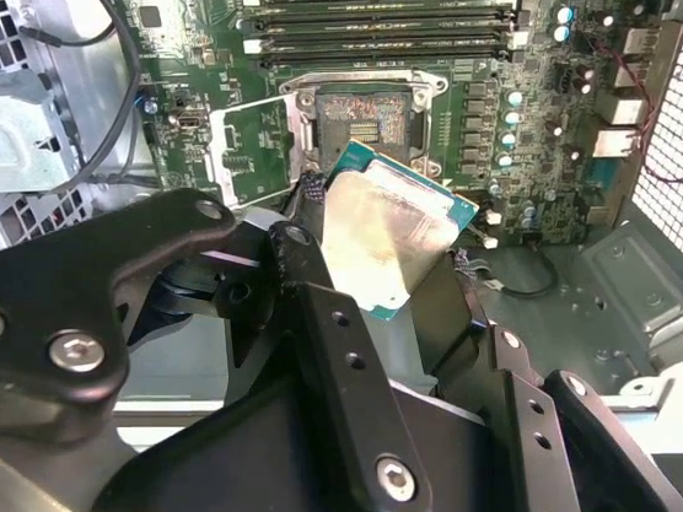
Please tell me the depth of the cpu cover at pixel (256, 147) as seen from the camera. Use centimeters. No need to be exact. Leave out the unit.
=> 32
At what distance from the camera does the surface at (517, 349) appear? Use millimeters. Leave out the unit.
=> 115
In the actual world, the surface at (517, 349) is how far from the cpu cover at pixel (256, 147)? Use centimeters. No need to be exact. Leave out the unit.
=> 25
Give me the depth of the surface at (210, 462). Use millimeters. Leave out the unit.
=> 60
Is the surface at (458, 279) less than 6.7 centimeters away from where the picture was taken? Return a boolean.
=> false
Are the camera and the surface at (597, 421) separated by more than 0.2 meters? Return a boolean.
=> false
